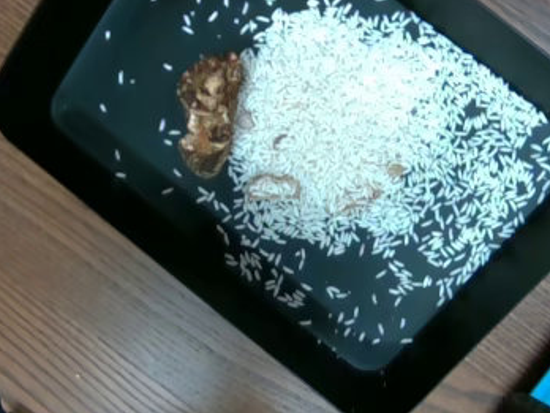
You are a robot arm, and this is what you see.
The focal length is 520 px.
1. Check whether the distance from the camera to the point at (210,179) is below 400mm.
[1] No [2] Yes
2
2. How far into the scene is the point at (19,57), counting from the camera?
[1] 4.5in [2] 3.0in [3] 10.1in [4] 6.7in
3
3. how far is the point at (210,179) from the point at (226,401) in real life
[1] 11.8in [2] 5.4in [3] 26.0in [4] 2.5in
2
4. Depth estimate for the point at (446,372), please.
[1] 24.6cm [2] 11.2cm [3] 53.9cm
1
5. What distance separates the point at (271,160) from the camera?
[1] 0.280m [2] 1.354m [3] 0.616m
1
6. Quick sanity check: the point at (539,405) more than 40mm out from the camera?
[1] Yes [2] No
1
